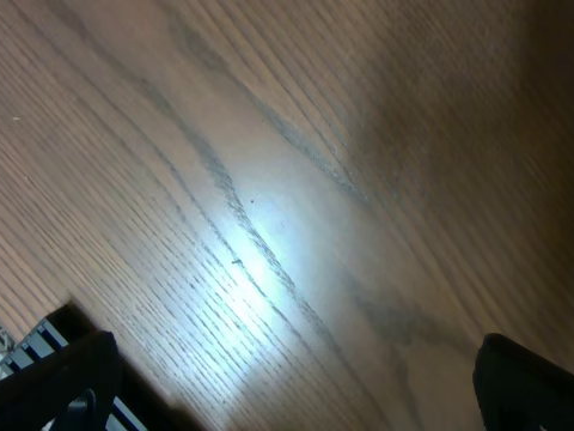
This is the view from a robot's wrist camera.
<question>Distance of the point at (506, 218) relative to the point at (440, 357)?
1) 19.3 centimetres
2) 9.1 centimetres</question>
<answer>2) 9.1 centimetres</answer>
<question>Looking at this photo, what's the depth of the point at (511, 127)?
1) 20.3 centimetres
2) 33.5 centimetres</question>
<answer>1) 20.3 centimetres</answer>
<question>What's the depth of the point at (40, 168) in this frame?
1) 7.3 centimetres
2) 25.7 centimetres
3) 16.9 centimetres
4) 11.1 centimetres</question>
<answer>2) 25.7 centimetres</answer>
